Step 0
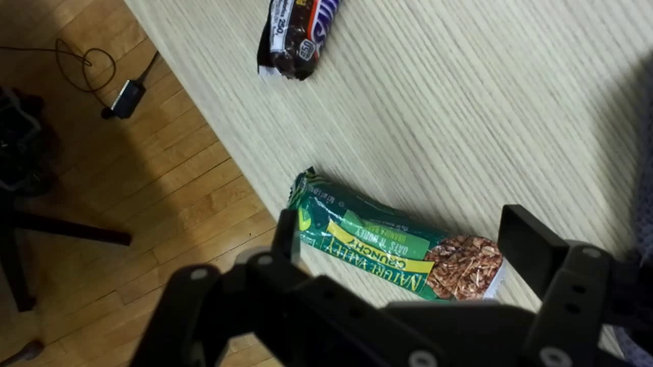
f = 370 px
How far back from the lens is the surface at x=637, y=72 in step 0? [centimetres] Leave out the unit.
20.7
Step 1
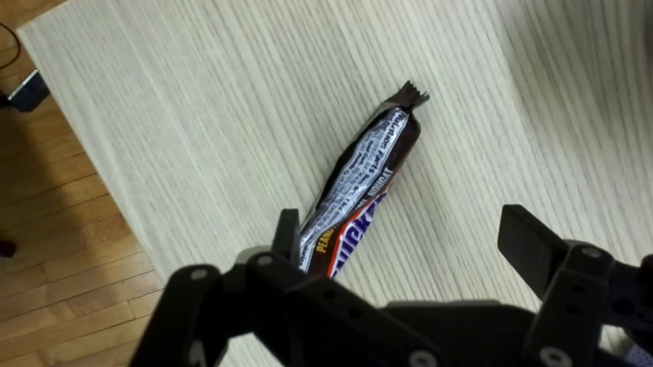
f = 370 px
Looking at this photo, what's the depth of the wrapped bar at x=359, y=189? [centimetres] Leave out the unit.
18.1
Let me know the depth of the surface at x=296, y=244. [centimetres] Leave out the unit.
14.5
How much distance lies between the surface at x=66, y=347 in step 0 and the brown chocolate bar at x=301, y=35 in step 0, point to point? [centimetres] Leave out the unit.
144.6
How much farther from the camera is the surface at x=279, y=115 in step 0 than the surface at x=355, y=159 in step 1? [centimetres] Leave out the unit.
7.4
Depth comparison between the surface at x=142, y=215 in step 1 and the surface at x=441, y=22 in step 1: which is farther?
surface at x=142, y=215 in step 1
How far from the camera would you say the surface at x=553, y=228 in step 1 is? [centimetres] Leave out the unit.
21.6
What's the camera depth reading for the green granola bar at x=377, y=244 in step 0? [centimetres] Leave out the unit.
22.9
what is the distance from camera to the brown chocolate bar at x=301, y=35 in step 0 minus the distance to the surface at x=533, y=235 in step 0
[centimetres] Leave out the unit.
7.2
